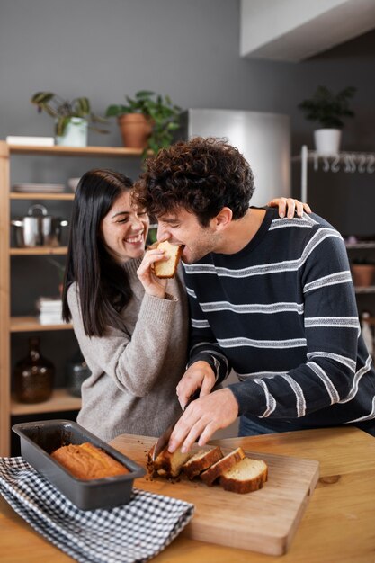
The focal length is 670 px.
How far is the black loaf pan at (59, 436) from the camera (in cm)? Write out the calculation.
Edge pixels: (16, 425), (129, 500)
Physical span: about 25.5 cm
Span in the image = sqrt((129 - 16)^2 + (500 - 425)^2) = 136 px
Depth = focal length * physical span / span in the image = 670 * 25.5 / 136 = 125.6 cm
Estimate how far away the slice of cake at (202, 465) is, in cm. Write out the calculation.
Edge pixels: (185, 475), (219, 447)
Physical span: about 9.1 cm
Span in the image = sqrt((219 - 185)^2 + (475 - 447)^2) = 44 px
Depth = focal length * physical span / span in the image = 670 * 9.1 / 44 = 138.6 cm
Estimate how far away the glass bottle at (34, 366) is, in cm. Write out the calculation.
Edge pixels: (34, 337), (34, 404)
Physical span: about 37.4 cm
Span in the image = 404 - 337 = 67 px
Depth = focal length * physical span / span in the image = 670 * 37.4 / 67 = 374.0 cm
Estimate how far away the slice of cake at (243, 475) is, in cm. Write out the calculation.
Edge pixels: (220, 478), (267, 478)
Physical span: about 9.4 cm
Span in the image = 267 - 220 = 47 px
Depth = focal length * physical span / span in the image = 670 * 9.4 / 47 = 134.0 cm
